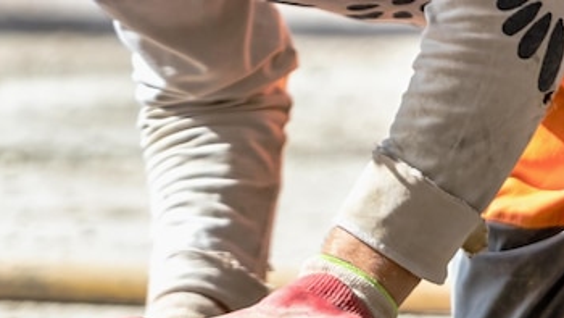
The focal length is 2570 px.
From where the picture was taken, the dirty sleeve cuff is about 6.0 feet away.
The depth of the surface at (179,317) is 7.0 feet.
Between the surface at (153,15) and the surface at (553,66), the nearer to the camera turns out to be the surface at (553,66).
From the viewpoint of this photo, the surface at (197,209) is 7.2 feet away.
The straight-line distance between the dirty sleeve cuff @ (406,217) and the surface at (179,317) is 1.1 feet.
